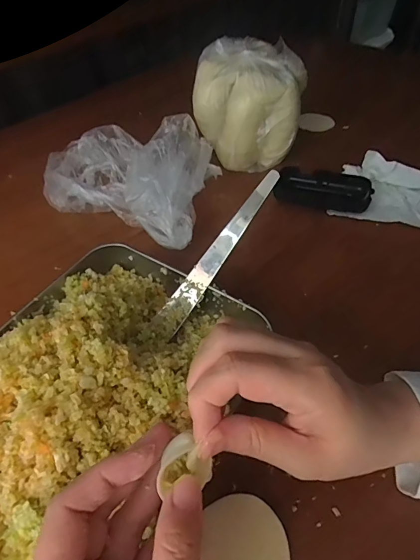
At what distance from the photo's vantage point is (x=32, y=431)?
233 mm

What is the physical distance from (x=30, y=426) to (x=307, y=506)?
191 mm

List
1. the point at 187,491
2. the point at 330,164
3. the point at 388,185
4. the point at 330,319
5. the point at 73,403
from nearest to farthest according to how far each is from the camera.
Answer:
the point at 187,491 → the point at 73,403 → the point at 330,319 → the point at 388,185 → the point at 330,164

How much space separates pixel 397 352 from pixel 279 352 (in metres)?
0.206

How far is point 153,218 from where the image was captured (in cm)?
40.0

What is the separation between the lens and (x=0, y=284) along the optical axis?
0.422 meters

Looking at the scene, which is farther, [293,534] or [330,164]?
[330,164]

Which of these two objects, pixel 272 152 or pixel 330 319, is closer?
pixel 330 319

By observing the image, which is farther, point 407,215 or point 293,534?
point 407,215

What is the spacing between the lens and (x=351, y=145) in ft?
1.939

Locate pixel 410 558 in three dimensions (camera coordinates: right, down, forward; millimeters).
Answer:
(128, 177, 249)

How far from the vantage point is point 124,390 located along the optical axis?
0.269m

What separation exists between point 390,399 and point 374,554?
104 millimetres

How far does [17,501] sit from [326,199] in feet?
1.377

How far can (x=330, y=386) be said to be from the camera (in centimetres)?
19.2

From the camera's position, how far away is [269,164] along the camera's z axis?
1.724 feet

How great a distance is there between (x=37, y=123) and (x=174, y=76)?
30.5cm

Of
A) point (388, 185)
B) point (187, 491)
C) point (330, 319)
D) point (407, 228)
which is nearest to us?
point (187, 491)

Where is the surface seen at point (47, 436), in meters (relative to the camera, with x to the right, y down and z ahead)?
(-0.099, 0.095, 0.237)

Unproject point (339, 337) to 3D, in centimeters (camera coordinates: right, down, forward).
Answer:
(11.9, 5.3, 35.9)

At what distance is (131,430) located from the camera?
255 mm

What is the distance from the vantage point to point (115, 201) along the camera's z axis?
437 millimetres

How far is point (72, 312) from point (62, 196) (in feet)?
0.703
